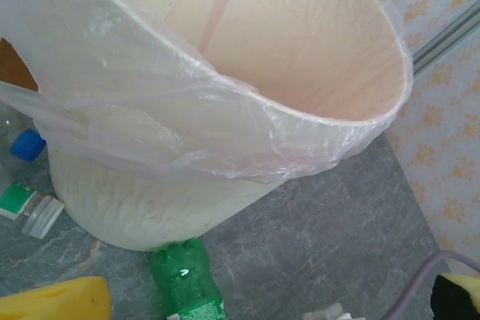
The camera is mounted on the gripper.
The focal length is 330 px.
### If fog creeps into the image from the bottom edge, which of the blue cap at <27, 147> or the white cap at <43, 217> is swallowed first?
The white cap

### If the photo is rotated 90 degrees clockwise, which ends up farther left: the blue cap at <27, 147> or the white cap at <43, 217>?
The white cap

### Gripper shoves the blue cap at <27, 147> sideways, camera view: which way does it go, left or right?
Left

